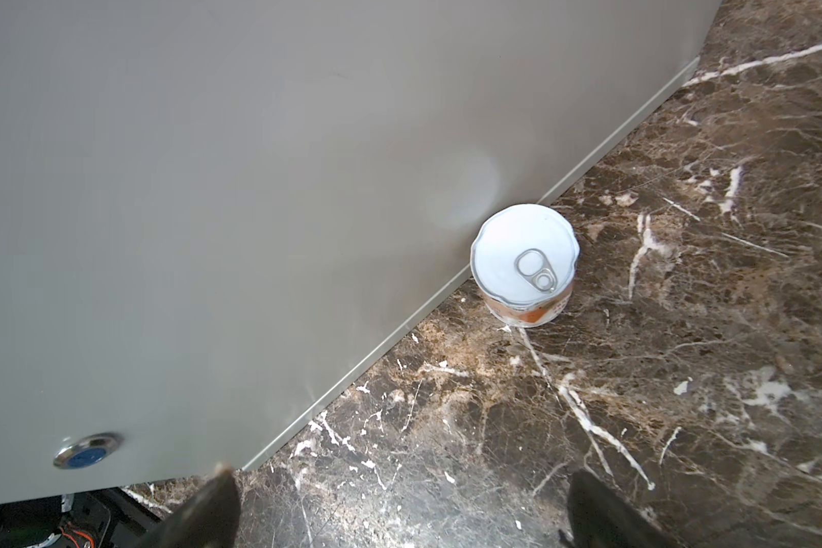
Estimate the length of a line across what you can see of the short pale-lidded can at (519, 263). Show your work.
Actual size ≈ 7.2 cm
Edges: (471, 255), (574, 274)
Size in the image = √((574 - 471)² + (274 - 255)²) = 105 px
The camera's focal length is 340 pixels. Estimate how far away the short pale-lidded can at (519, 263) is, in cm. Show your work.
Depth = focal length × actual size / size in the image = 340 × 7.2 / 105 = 23.3 cm
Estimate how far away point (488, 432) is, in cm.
27.8
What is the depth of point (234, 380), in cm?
23.7
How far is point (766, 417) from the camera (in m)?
0.223
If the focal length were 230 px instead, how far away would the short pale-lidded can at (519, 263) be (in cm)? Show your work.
Depth = focal length × actual size / size in the image = 230 × 7.2 / 105 = 15.8 cm
